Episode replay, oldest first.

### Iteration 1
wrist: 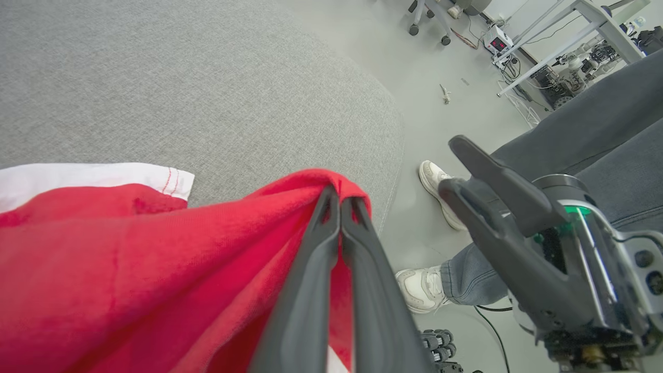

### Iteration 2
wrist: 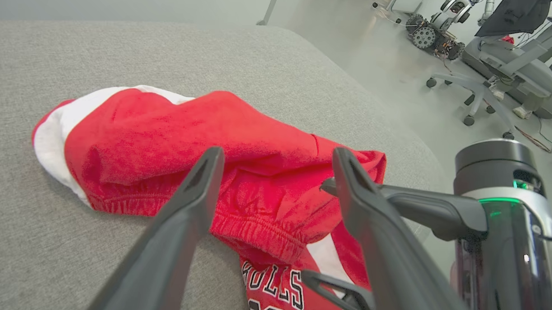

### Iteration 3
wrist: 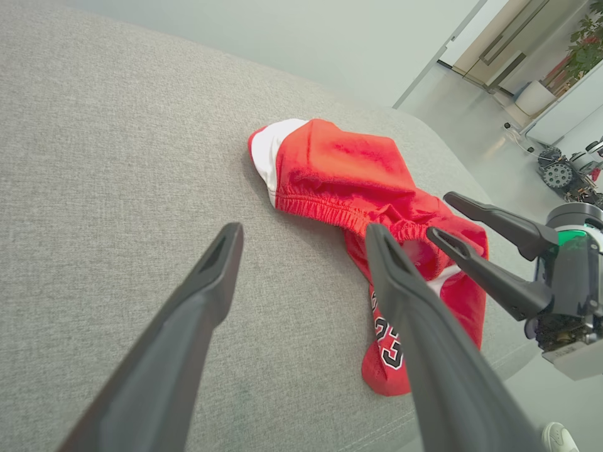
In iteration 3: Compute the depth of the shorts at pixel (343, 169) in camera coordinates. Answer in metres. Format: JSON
{"answer_m": 0.23}
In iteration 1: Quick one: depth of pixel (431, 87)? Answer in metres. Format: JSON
{"answer_m": 1.31}
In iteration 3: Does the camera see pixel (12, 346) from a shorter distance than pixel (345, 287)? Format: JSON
{"answer": true}
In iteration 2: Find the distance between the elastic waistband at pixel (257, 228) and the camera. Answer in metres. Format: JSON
{"answer_m": 0.18}
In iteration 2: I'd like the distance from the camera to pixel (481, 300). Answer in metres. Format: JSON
{"answer_m": 0.13}
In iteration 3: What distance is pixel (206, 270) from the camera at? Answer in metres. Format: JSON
{"answer_m": 0.08}
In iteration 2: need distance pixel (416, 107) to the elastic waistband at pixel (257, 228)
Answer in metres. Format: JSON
{"answer_m": 1.62}
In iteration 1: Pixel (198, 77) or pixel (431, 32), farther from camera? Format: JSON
{"answer": "pixel (431, 32)"}
